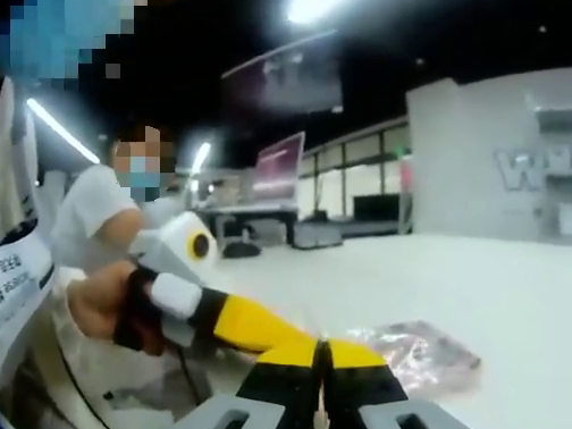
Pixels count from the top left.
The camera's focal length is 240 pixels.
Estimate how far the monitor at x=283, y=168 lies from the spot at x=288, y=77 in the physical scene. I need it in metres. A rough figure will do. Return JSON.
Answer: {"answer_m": 0.34}
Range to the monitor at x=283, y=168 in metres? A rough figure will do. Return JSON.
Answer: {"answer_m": 0.84}
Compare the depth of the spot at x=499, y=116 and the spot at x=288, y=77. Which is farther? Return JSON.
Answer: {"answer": "spot at x=499, y=116"}
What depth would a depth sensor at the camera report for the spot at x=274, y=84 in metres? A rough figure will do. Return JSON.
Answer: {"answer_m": 0.81}
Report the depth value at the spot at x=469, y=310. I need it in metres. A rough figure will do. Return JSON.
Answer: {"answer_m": 0.20}
